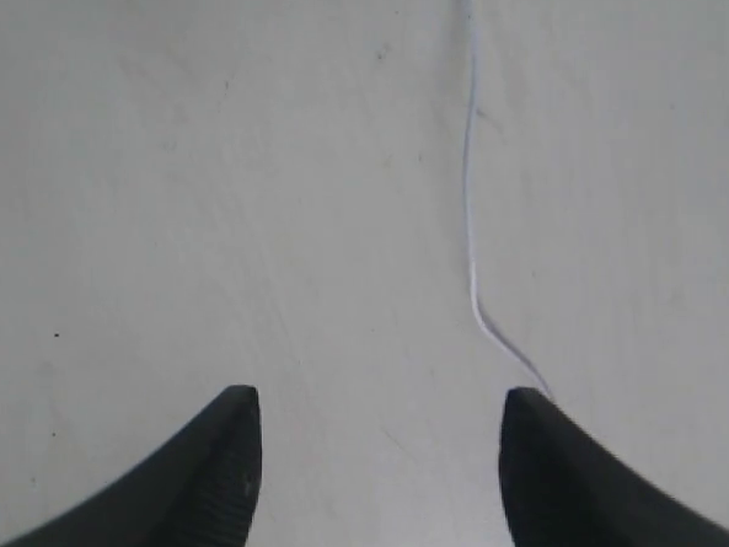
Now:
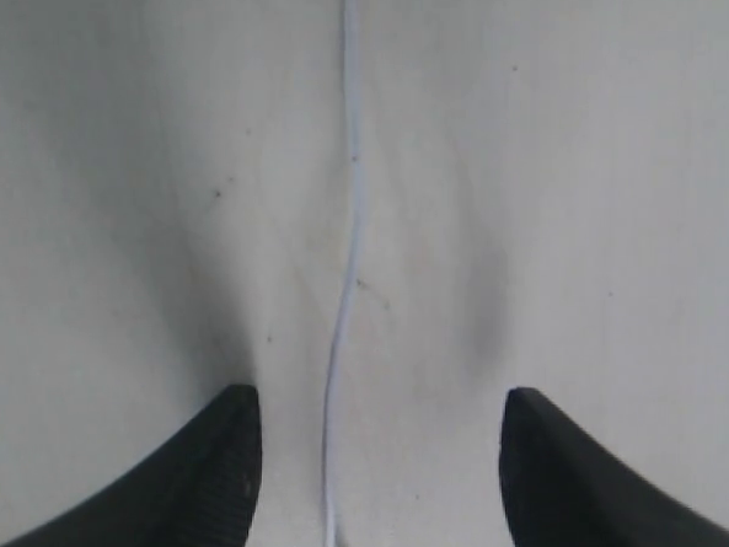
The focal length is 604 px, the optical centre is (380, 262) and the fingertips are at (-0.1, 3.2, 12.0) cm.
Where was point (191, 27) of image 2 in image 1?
out of view
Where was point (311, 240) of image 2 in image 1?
[442, 84]
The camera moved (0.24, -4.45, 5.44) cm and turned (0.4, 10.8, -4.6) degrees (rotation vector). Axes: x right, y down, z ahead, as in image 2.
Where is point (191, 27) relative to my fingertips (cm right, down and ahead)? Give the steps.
Match in image 1: out of view, so can't triangulate
Estimated depth ≈ 10.6 cm
Right of the camera = (x - centre x) · depth / focal length = (191 - 380) · 10.6 / 604 = -3.3 cm
Down from the camera = (y - centre y) · depth / focal length = (27 - 262) · 10.6 / 604 = -4.1 cm
Offset = (right, down, depth) - fingertips = (-3.3, -4.1, 10.6) - (-0.1, 3.2, 12.0) = (-3.2, -7.3, -1.4) cm
If I closed now, would that point be between the fingertips? no
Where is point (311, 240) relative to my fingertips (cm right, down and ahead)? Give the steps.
Match in image 1: (442, 84)
Lens distortion: small
With the camera's turn undone = (442, 84) rotated by (-0.4, -10.8, 4.6) degrees = (342, 90)
Shift in y = 90 - 240 = -150 px
Pixels from centre = 90 - 262 = -172 px
Depth = (focal length · move down - pixels from centre · move ahead) / shift = (604 · (-4.45) - (-172) · 5.44) / (-150) = (-2687.8 - (-935.68)) / (-150) = -1752.12 / (-150) = 11.7 cm
Right of the camera = (x - centre x) · depth / focal length = (311 - 380) · 11.7 / 604 = -1.3 cm
Down from the camera = (y - centre y) · depth / focal length = (240 - 262) · 11.7 / 604 = -0.4 cm
Offset = (right, down, depth) - fingertips = (-1.3, -0.4, 11.7) - (-0.1, 3.2, 12.0) = (-1.2, -3.6, -0.3) cm
If I closed now, would that point be between the fingertips? no
